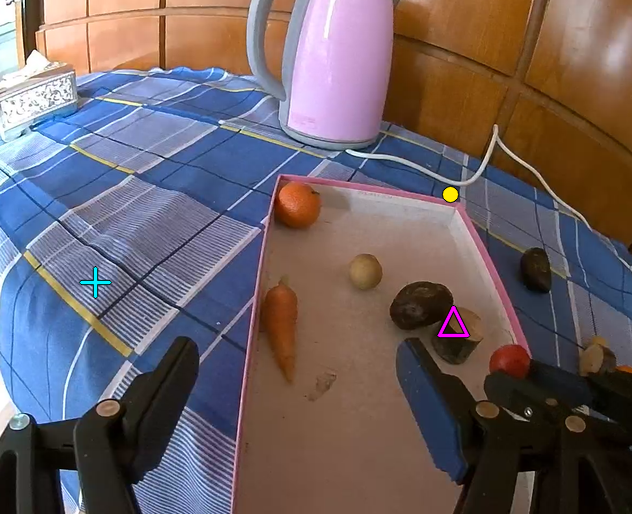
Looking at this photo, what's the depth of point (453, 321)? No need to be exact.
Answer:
About 21cm from the camera.
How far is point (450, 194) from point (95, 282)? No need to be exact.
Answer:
That's roughly 40cm.
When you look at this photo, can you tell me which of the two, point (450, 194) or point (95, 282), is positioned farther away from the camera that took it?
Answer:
Probably point (450, 194).
